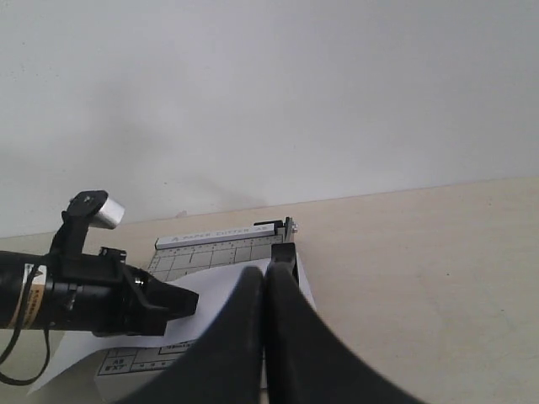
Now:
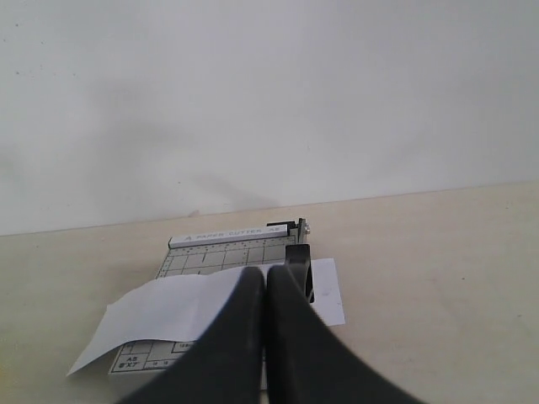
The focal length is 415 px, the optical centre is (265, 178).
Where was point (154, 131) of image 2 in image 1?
[139, 132]
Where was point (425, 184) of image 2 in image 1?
[410, 182]
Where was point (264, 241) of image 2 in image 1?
[251, 241]
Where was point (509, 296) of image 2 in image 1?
[491, 291]
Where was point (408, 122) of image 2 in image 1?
[392, 121]
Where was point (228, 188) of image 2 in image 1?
[215, 189]
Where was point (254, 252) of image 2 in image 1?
[241, 252]
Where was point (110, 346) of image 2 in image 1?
[96, 349]
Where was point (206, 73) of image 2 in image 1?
[191, 73]
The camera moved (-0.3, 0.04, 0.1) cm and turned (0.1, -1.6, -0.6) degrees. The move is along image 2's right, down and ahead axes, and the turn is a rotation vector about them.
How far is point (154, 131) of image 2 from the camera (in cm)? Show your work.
In image 1: (139, 132)
Lens distortion: small
Without the rotation = (139, 132) rotated by (-0.1, 1.6, 0.6) degrees = (152, 132)
Parallax in x = 152 − 154 = -2 px, too small to triangulate
Depth by eye ≈ 67.2 cm
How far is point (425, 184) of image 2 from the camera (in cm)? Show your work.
In image 1: (410, 182)
Lens distortion: small
Without the rotation = (410, 182) rotated by (-0.1, 1.6, 0.6) degrees = (423, 184)
Parallax in x = 423 − 425 = -2 px, too small to triangulate
Depth by eye ≈ 66.8 cm
